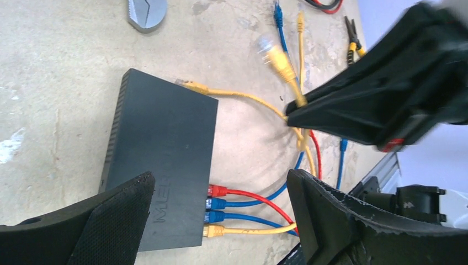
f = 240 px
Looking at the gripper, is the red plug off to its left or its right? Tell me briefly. Left for the red plug.
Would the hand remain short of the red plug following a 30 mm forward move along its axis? Yep.
